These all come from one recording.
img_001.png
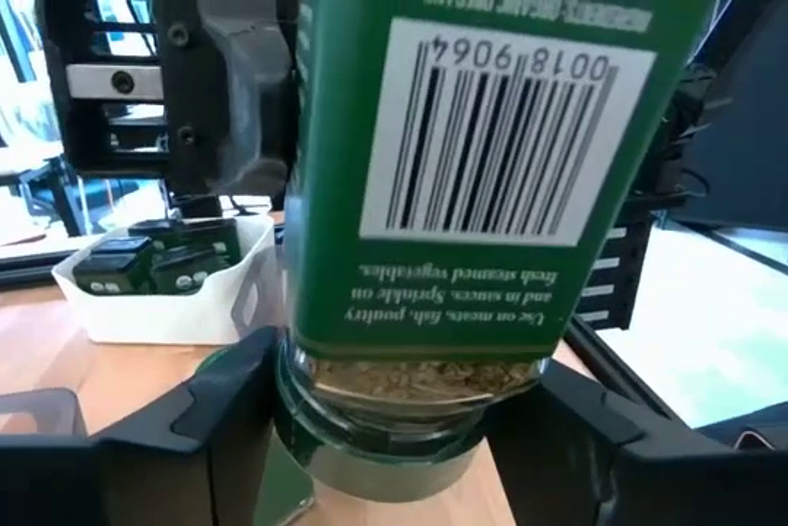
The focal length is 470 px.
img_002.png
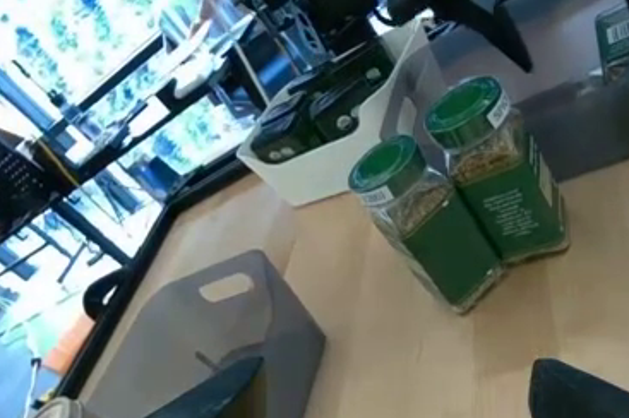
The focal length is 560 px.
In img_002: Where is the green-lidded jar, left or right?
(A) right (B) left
A
